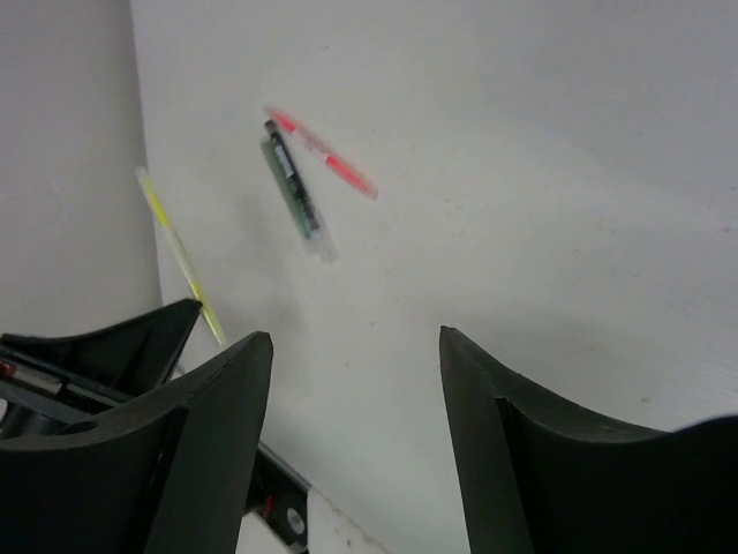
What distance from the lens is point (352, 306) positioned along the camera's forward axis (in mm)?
377

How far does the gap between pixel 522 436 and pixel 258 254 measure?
1.385 ft

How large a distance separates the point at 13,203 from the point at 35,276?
98 mm

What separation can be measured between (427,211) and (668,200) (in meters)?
0.139

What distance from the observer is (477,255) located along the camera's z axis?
0.281 m

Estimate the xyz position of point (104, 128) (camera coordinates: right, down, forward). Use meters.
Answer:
(-0.370, -0.210, 0.625)

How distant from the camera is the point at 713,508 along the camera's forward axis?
3.5cm

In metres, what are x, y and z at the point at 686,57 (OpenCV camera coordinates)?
(0.132, -0.093, 0.189)

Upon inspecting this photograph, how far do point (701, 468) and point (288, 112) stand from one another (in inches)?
15.55

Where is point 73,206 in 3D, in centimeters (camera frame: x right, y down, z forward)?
(-41.0, -10.2, 62.0)

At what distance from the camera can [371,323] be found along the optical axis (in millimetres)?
364

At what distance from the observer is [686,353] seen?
0.690 ft

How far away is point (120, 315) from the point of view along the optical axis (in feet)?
2.275

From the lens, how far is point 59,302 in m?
0.634

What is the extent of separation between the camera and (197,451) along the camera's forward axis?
0.285 feet

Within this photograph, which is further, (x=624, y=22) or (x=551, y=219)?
(x=551, y=219)

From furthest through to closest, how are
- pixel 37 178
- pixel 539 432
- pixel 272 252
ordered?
pixel 37 178 → pixel 272 252 → pixel 539 432

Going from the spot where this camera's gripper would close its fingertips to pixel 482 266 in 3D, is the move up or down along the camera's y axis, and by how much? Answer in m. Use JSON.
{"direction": "up", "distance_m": 0.028}

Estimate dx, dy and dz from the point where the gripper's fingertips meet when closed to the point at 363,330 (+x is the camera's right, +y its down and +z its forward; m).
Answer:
(-0.001, 0.022, 0.224)

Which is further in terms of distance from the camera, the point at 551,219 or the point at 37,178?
the point at 37,178

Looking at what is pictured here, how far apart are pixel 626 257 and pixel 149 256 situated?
67.4 cm

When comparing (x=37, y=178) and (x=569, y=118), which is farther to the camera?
(x=37, y=178)

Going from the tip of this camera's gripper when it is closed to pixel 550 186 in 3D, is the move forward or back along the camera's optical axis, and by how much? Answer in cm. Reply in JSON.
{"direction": "forward", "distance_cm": 9.1}

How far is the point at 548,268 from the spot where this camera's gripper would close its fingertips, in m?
0.147

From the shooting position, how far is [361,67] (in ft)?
1.044

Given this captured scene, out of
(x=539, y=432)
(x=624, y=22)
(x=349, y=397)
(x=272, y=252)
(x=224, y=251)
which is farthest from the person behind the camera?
(x=224, y=251)

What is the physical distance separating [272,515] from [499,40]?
1.822 feet
